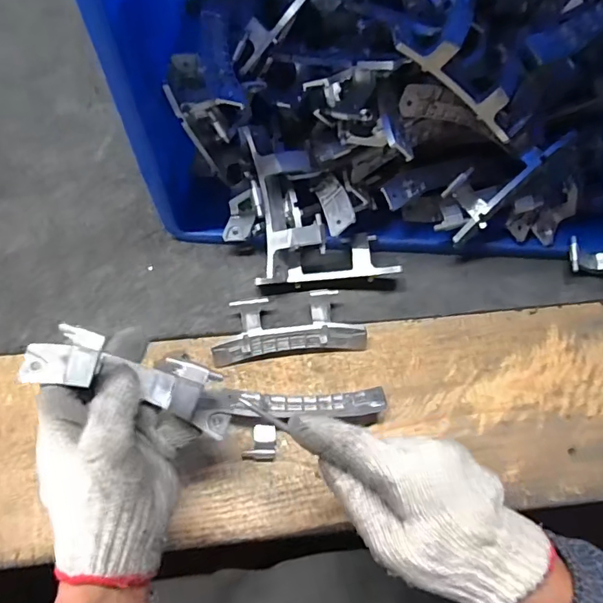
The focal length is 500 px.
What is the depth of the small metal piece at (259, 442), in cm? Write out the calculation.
Edges: (259, 423), (259, 461)
True size ≈ 3.6 cm
Size in pixels = 461 - 423 = 38 px
Distance = focal length * true size / size in pixels = 500 * 3.6 / 38 = 47.4 cm
